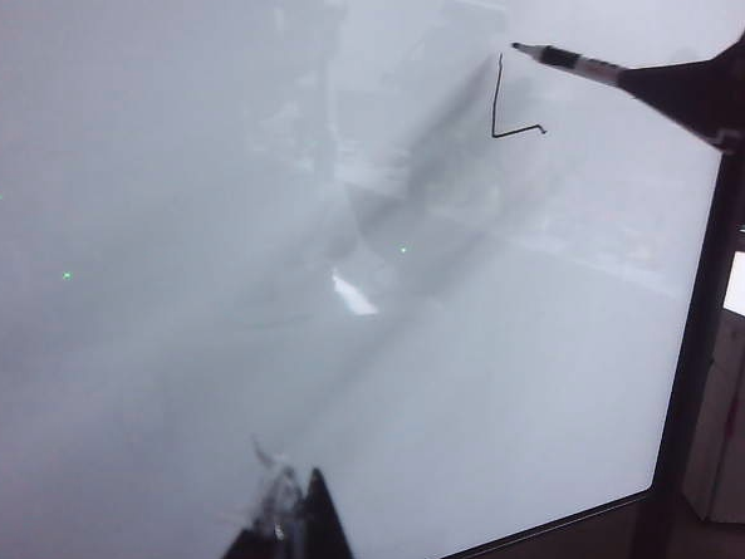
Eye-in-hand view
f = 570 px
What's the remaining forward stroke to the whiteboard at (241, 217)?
30.6 cm
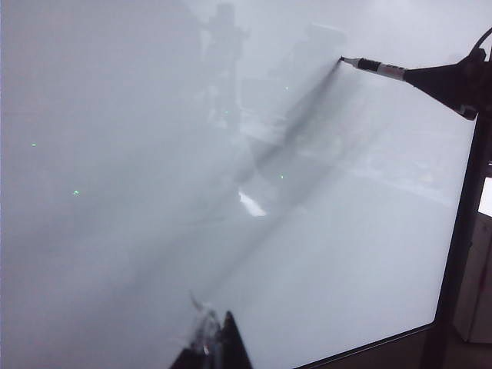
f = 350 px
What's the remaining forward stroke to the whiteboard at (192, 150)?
31.3 cm
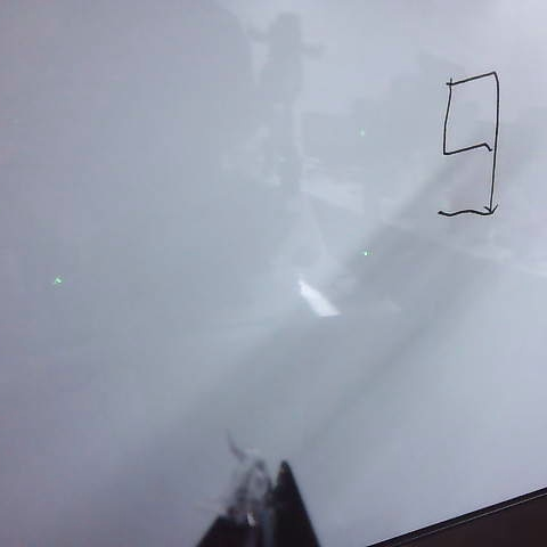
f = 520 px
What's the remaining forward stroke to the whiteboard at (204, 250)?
30.1 cm
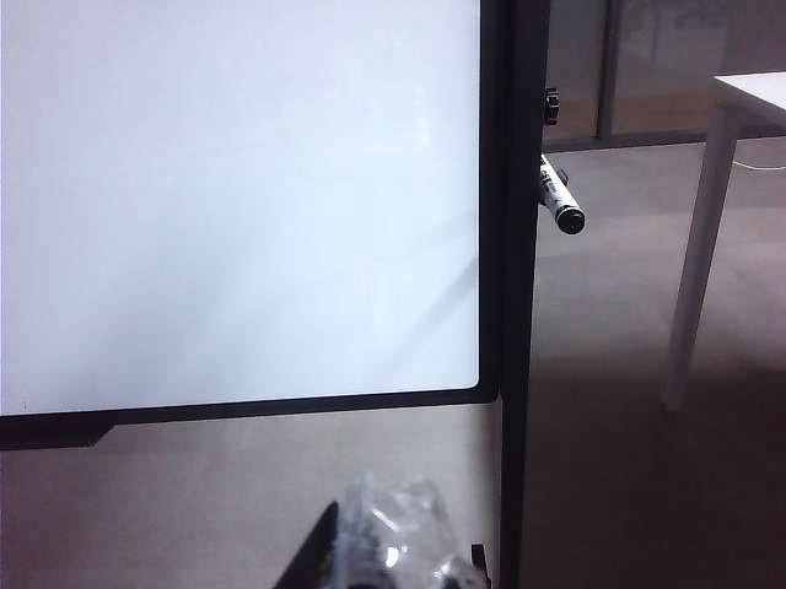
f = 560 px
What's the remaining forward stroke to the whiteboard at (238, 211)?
29.1 cm
